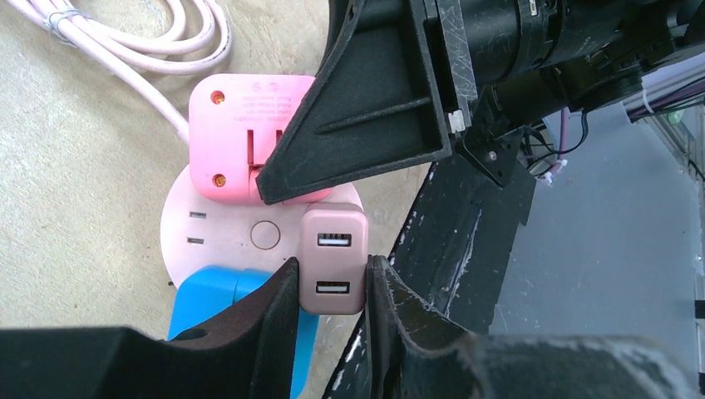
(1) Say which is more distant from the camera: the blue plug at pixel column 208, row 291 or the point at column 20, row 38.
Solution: the point at column 20, row 38
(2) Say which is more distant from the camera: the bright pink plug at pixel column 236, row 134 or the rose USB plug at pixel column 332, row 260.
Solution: the bright pink plug
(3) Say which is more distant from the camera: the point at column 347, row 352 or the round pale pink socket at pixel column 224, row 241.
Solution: the point at column 347, row 352
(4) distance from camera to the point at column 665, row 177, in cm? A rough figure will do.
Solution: 62 centimetres
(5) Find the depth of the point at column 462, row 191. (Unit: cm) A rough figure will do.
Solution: 33 centimetres
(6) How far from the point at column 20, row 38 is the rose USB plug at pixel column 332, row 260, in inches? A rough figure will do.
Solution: 8 inches
